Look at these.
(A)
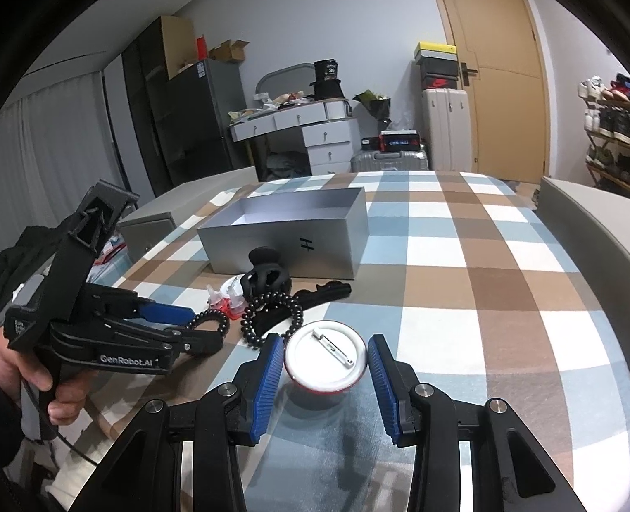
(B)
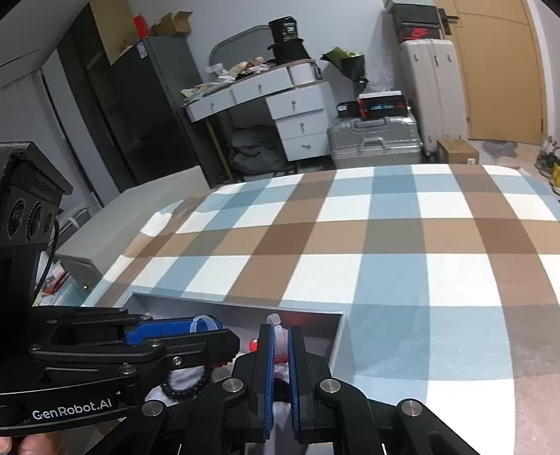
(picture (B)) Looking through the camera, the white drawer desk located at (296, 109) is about 1516 millimeters away.
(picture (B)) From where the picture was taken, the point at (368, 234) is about 274 millimeters away.
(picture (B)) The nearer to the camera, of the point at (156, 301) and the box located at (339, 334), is the box located at (339, 334).
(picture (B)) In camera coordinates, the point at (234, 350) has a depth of 133 millimeters.
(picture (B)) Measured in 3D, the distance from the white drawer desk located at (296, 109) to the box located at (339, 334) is 1610 millimeters.
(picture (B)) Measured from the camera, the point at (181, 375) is 139 millimeters away.
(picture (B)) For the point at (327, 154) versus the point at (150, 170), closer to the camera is the point at (327, 154).
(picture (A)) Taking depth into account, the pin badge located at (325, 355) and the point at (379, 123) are 2066 millimeters apart.
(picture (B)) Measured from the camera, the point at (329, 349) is 139 millimeters away.
